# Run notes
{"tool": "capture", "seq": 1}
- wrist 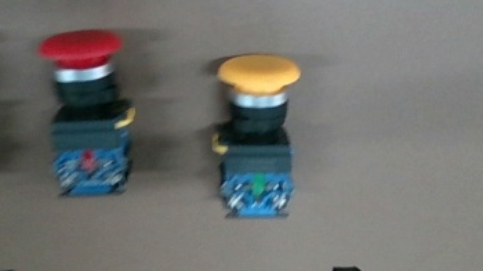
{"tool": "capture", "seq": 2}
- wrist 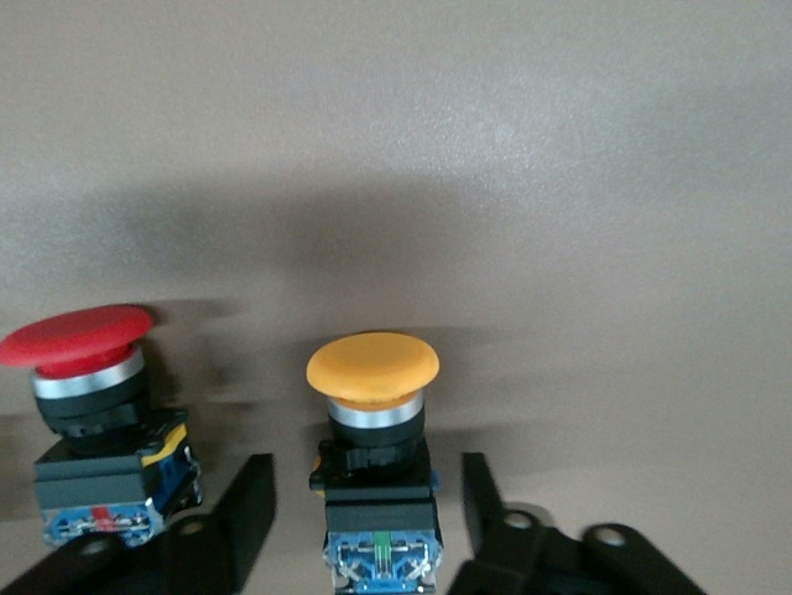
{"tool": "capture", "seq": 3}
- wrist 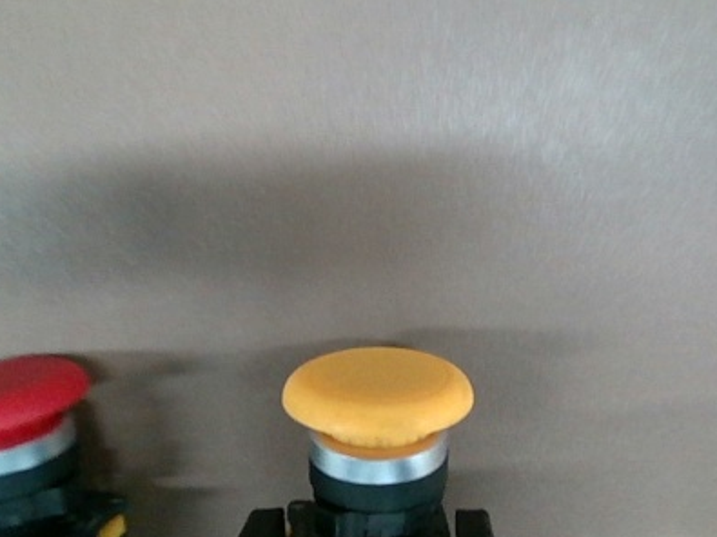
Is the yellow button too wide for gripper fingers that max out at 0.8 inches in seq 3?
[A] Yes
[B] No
[A] Yes
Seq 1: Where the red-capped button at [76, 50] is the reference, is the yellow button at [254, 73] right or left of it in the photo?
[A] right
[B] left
[A] right
